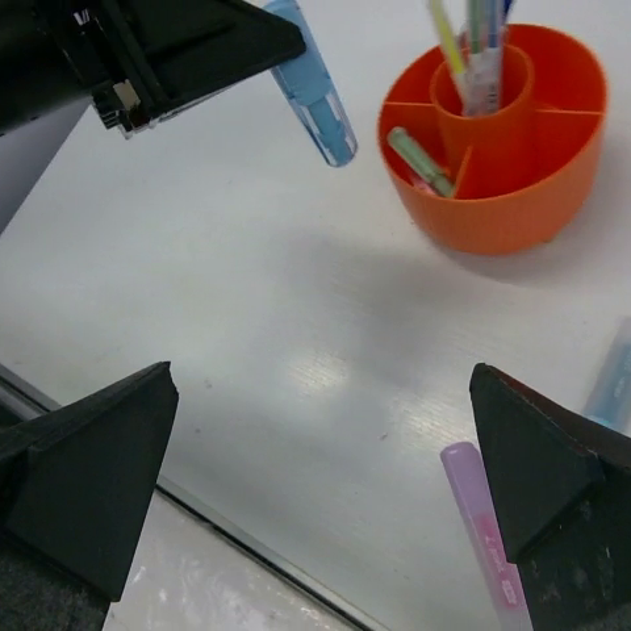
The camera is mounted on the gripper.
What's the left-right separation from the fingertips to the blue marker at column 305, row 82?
1.4 centimeters to the left

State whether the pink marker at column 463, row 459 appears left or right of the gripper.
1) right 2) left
1)

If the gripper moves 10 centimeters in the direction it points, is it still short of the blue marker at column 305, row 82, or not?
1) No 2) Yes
2)

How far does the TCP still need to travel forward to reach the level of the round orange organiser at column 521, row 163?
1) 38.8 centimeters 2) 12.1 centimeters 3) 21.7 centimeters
3)

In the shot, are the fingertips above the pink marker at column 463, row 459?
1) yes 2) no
1)

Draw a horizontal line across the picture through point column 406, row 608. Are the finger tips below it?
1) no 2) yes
1)

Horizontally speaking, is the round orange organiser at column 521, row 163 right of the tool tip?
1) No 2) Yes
2)

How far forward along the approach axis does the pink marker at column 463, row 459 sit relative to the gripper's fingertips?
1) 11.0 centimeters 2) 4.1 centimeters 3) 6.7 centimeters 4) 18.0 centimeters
3)

